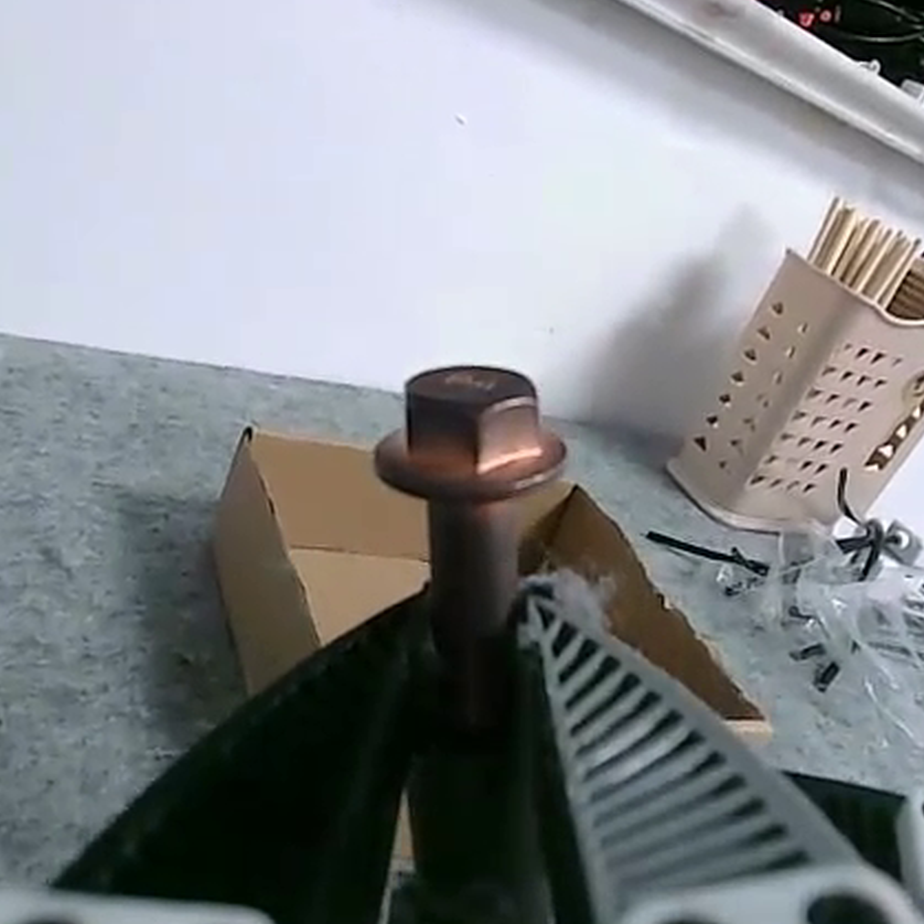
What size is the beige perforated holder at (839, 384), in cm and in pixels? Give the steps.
Actual span ≈ 15.2 cm
Edges: (760, 525), (881, 310)
Span in pixels = √((881 − 760)² + (525 − 310)²) = 247 px
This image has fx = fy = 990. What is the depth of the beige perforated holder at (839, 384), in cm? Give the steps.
Depth = focal length × actual span ÷ span in pixels = 990 × 15.2 ÷ 247 = 60.9 cm
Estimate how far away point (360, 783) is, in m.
0.096
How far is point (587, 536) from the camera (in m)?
0.423
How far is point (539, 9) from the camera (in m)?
0.488
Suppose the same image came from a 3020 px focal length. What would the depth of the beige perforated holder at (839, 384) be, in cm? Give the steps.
Depth = focal length × actual span ÷ span in pixels = 3020 × 15.2 ÷ 247 = 185.8 cm
